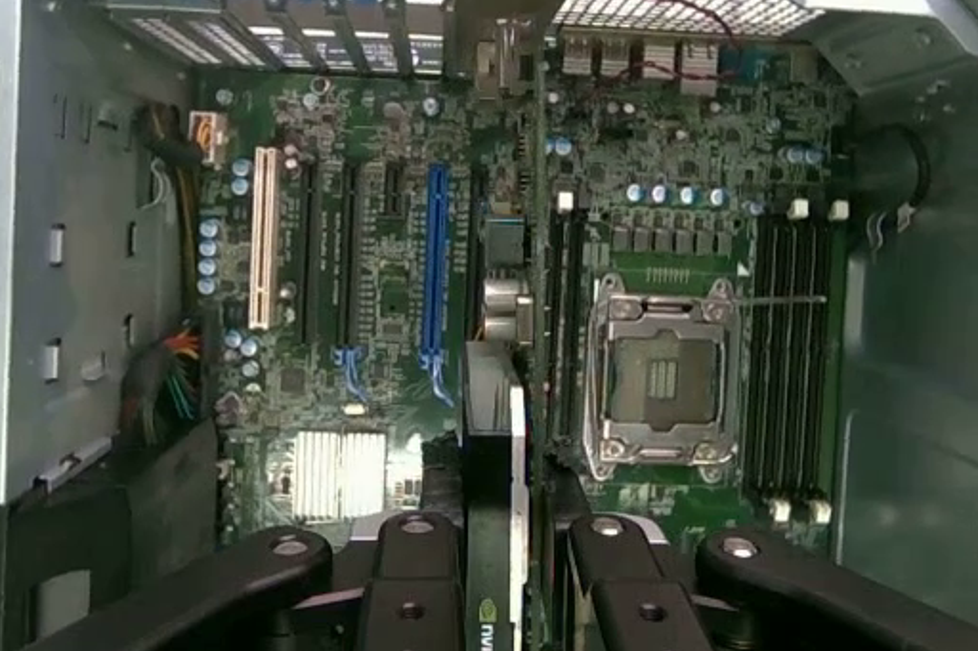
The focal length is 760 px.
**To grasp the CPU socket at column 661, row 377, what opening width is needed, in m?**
0.076 m

